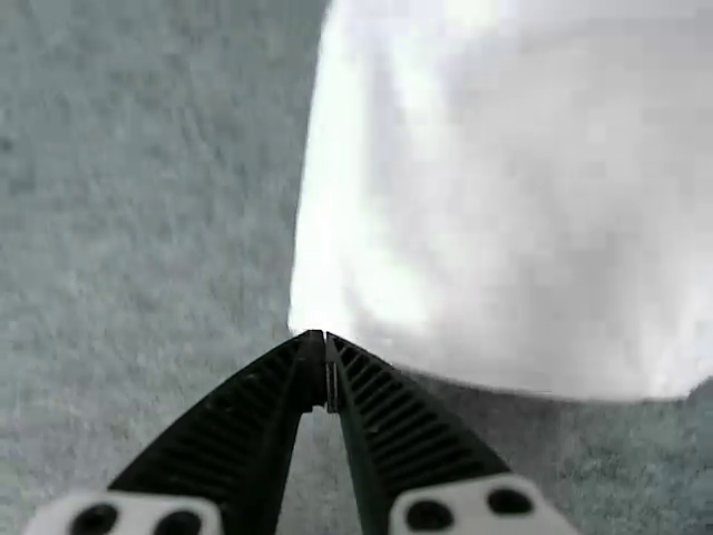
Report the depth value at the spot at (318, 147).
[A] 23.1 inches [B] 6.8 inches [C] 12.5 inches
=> [B] 6.8 inches
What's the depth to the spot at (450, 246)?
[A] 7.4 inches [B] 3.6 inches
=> [A] 7.4 inches
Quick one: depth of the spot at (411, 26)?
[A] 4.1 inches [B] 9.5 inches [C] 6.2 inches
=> [C] 6.2 inches
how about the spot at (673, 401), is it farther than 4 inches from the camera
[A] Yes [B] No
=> [A] Yes
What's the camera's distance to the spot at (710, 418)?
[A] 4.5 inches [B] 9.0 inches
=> [B] 9.0 inches
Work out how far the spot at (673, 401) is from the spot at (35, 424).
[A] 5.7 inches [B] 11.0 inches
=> [B] 11.0 inches
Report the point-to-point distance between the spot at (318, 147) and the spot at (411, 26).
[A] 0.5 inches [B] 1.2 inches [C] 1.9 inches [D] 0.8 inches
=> [C] 1.9 inches
